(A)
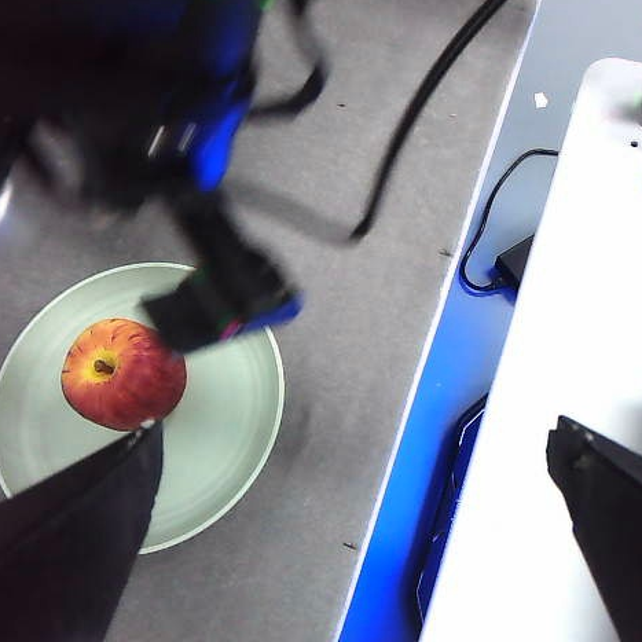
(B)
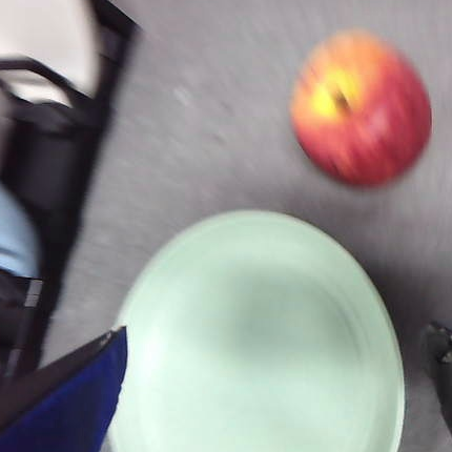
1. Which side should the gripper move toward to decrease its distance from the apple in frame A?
left
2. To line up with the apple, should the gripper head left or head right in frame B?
right
